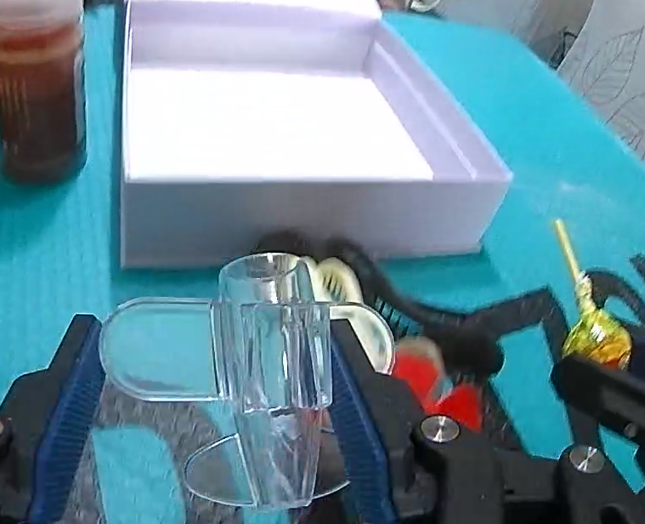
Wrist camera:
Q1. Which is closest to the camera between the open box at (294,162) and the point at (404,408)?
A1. The point at (404,408)

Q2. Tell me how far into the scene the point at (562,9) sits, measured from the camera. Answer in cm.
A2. 199.8 cm

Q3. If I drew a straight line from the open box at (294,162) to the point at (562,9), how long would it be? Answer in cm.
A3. 225.9 cm

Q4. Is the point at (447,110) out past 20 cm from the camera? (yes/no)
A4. Yes

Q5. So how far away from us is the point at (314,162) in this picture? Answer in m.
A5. 0.353 m

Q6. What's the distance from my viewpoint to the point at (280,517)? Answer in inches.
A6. 7.7 in

